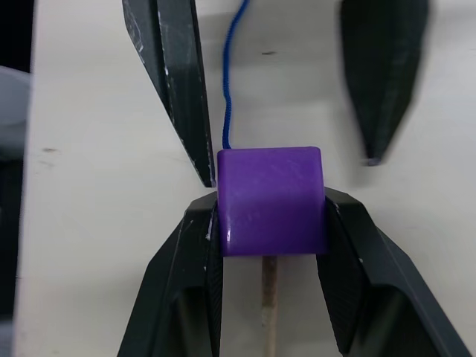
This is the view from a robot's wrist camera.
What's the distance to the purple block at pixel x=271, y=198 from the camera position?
7.8 cm.

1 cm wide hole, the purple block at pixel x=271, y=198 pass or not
No.

